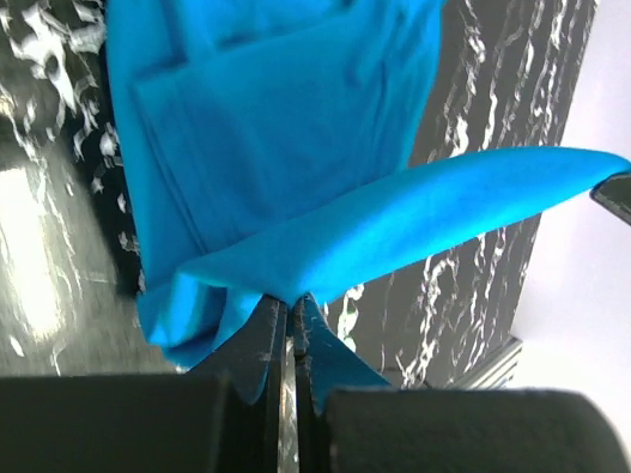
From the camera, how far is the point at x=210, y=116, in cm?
I'd say 23.0 cm.
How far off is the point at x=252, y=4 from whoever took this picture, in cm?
Somewhere near 22.8 cm.
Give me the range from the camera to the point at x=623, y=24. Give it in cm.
Roughly 59.0 cm from the viewpoint.
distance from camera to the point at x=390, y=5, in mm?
Somewhere near 282 mm.
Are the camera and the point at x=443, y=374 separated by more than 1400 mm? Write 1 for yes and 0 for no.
0
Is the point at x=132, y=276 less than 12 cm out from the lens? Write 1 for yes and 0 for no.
0
